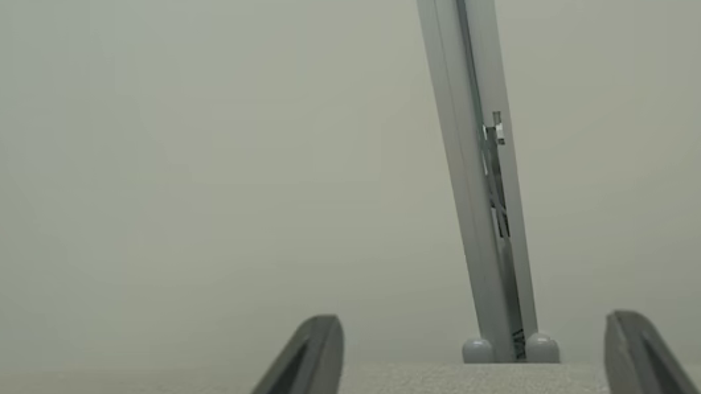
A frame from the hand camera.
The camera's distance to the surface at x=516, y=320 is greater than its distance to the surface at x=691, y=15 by 7in.
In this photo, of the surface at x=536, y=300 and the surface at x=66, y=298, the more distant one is the surface at x=66, y=298.
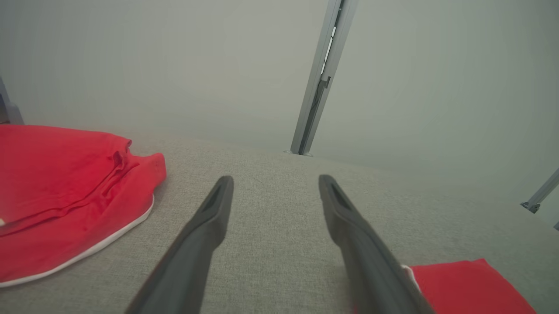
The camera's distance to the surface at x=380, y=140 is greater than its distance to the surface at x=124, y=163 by 20in.
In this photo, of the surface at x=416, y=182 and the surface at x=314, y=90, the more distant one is the surface at x=314, y=90.
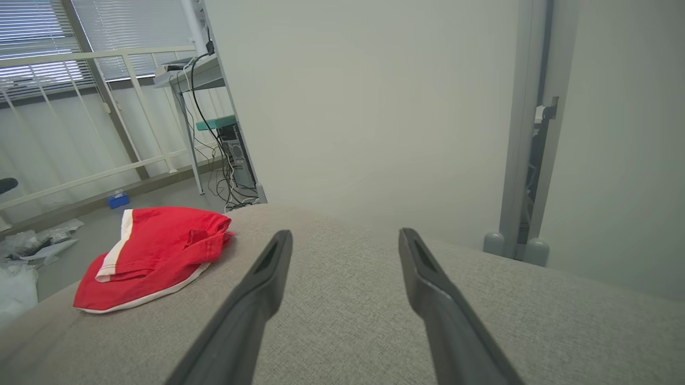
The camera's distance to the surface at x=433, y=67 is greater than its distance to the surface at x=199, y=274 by 7in.
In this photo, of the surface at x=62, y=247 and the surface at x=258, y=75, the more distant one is the surface at x=62, y=247.
